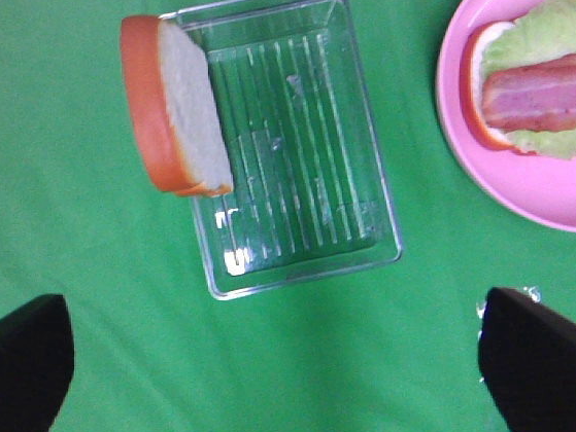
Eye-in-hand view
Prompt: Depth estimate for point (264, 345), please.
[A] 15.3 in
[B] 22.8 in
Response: A

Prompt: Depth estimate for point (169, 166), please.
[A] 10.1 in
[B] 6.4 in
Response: A

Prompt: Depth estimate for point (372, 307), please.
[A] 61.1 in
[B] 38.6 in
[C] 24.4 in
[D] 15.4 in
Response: D

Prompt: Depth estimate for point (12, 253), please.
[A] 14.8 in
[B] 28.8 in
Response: A

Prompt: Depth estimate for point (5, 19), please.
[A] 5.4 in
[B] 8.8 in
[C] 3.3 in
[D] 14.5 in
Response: D

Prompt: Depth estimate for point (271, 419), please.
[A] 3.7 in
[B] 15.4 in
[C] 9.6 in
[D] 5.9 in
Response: B

